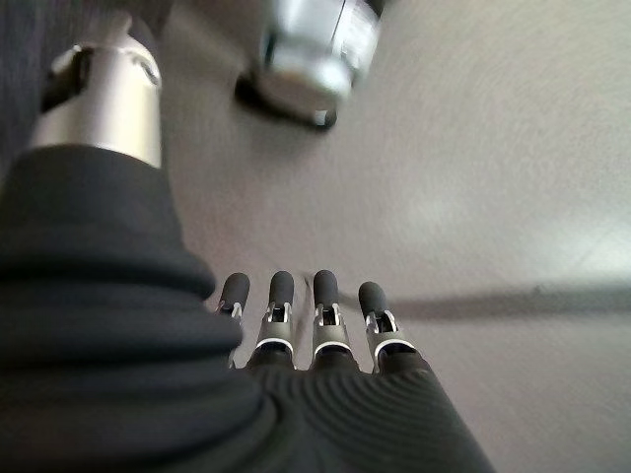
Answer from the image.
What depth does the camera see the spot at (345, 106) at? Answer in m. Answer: 0.519 m
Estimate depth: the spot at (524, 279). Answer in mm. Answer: 614 mm
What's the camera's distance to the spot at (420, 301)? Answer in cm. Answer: 59.5 cm
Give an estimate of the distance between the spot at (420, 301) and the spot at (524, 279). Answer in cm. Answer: 20.9 cm
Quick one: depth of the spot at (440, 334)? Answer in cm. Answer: 61.2 cm
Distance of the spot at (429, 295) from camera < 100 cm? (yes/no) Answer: yes
